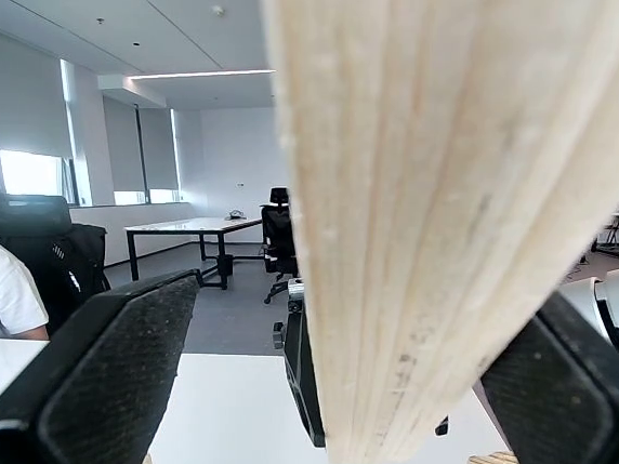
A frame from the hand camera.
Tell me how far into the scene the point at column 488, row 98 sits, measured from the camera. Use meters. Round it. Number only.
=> 0.04
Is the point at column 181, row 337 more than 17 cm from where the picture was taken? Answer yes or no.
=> No.
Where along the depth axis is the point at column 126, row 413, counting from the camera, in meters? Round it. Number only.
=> 0.06
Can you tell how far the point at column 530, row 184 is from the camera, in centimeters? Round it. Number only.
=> 4
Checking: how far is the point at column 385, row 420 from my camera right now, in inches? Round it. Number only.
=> 3
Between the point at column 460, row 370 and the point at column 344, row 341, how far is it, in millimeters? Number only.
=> 28
